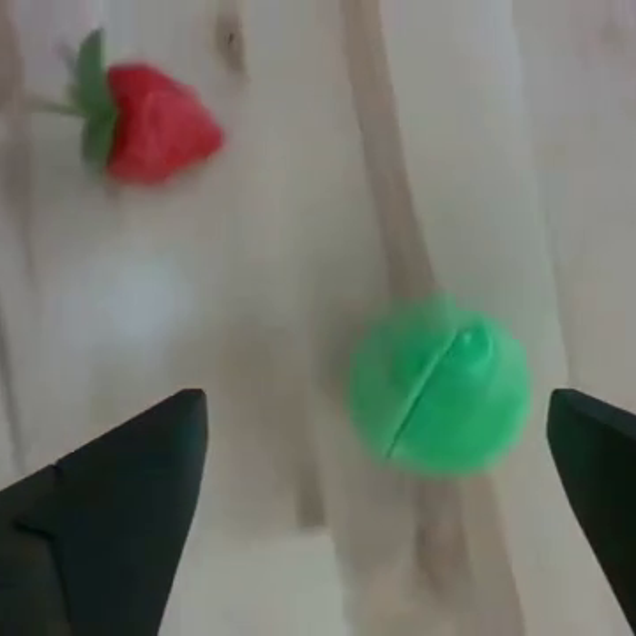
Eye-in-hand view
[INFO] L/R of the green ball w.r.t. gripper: Right
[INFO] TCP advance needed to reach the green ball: 1.7 inches
